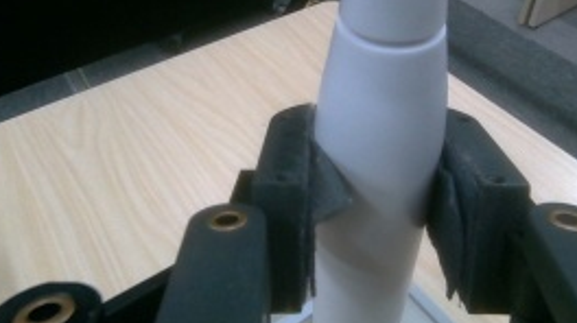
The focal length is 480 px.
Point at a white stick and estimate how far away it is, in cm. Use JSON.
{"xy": [381, 105], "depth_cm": 8.0}
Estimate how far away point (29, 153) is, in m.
0.43
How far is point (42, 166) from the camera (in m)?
0.42
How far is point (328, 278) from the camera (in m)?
0.11
